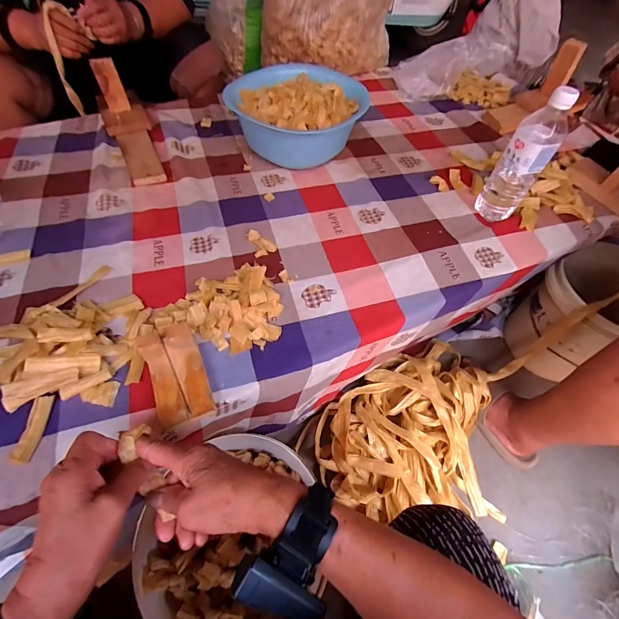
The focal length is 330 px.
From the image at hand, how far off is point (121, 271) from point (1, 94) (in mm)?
687

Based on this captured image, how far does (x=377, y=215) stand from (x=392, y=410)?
0.412 m

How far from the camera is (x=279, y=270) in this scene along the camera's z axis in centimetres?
52.2

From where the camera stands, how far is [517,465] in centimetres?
71.1

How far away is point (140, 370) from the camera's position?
0.421m

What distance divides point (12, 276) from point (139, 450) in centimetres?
40.1

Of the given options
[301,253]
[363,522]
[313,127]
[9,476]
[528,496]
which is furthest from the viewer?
[528,496]

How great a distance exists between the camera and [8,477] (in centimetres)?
34.2

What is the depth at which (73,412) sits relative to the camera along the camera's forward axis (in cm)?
39.0

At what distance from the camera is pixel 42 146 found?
0.681 m

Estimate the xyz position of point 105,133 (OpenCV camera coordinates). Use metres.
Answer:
(-0.449, -0.387, 0.716)

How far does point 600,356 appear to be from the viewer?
487mm

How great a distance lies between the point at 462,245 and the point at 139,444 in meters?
0.552

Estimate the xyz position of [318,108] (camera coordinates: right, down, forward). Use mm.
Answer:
(18, -393, 639)

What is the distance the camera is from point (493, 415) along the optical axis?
0.737 m

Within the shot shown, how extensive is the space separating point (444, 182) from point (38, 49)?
3.047ft

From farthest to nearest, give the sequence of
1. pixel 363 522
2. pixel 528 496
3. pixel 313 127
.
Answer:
1. pixel 528 496
2. pixel 313 127
3. pixel 363 522

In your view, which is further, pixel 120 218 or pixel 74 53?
pixel 74 53

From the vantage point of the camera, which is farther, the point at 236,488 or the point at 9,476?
the point at 9,476

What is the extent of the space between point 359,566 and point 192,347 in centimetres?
28.8

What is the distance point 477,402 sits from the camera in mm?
700

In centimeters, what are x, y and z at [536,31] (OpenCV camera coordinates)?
(93.8, -115.2, 135.1)

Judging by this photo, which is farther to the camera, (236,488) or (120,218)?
(120,218)
